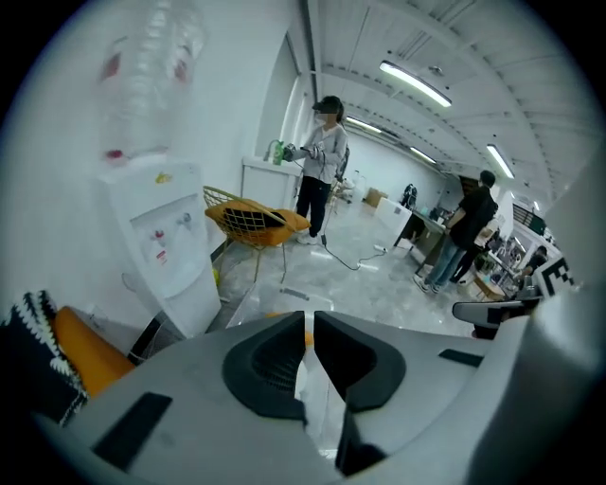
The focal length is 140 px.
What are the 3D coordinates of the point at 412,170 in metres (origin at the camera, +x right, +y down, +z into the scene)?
(4.157, -2.848, 4.477)

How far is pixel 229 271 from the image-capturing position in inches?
41.74

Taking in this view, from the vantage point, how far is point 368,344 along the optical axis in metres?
0.06

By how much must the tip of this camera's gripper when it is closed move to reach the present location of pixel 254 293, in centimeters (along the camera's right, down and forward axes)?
(-27.8, 21.1, 58.7)

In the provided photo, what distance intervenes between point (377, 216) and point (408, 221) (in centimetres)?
174.1

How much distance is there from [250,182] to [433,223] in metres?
2.33

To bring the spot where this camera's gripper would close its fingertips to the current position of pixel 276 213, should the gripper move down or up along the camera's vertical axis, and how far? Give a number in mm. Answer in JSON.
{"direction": "up", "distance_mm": 178}

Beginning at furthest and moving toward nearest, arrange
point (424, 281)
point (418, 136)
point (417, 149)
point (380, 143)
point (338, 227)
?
point (380, 143) → point (417, 149) → point (418, 136) → point (338, 227) → point (424, 281)

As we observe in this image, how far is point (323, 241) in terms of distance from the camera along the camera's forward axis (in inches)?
71.20

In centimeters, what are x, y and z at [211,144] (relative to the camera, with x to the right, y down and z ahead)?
(-55.8, -58.2, 65.5)

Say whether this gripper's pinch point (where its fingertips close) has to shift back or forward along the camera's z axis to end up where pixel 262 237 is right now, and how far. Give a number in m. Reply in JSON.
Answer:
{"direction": "forward", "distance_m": 0.486}

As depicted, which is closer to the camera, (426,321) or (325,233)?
(426,321)

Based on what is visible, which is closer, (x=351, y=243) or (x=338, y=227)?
(x=351, y=243)

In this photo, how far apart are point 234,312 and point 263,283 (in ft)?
1.04

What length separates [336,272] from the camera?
1.40 meters

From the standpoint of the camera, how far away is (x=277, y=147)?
1086 millimetres

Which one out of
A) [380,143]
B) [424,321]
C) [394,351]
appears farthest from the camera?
[380,143]

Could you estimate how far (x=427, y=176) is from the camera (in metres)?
4.46

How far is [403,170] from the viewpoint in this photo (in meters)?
4.57

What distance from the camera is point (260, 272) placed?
114.9cm

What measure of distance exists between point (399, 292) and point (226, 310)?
5.292 ft

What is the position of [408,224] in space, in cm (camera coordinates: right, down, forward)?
(174.8, -31.8, 212.5)

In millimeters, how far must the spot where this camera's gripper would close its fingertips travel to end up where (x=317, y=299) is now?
697

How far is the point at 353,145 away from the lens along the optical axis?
4.50 m

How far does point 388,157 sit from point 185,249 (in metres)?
6.26

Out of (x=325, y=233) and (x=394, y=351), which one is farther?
(x=325, y=233)

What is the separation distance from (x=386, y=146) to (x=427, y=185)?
93.08 inches
